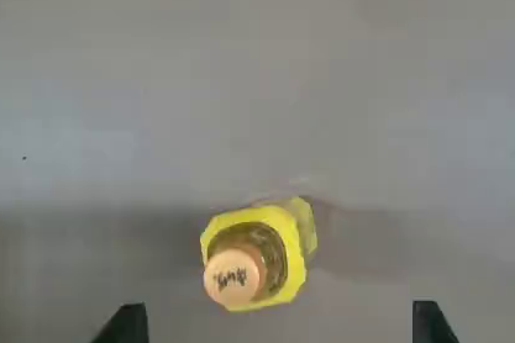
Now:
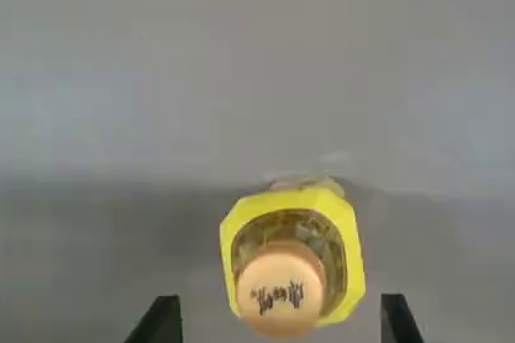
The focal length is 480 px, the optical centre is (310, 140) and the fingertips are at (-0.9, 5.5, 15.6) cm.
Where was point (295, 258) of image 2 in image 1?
[242, 253]
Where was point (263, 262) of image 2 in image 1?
[220, 257]
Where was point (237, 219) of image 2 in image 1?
[211, 230]
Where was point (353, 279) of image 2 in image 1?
[293, 269]
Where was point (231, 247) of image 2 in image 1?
[206, 250]
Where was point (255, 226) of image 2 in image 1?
[222, 235]
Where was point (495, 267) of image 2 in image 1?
[442, 262]
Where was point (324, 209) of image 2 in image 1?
[271, 221]
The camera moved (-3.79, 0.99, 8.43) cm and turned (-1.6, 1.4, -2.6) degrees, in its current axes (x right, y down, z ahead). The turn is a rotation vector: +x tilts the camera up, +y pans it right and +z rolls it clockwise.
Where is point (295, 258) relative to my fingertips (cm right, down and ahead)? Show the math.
Match in image 1: (242, 253)
Lens distortion: small
With the camera's turn undone = (242, 253) rotated by (1.6, -1.4, 2.6) degrees = (226, 236)
Shift in x = 226 - 295 = -69 px
Pixels from centre = 226 - 310 = -84 px
Depth = (focal length × move right - pixels from centre × move ahead) / shift = (480 × (-3.79) - (-84) × 8.43) / (-69) = (-1819.2 - (-708.12)) / (-69) = -1111.08 / (-69) = 16.1 cm
Right of the camera = (x - centre x) × depth / focal length = (295 - 310) × 16.1 / 480 = -0.5 cm
Down from the camera = (y - centre y) × depth / focal length = (258 - 140) × 16.1 / 480 = 4.0 cm
Offset = (right, down, depth) - fingertips = (-0.5, 4.0, 16.1) - (-0.9, 5.5, 15.6) = (0.4, -1.5, 0.5) cm
Between the fingers? maybe
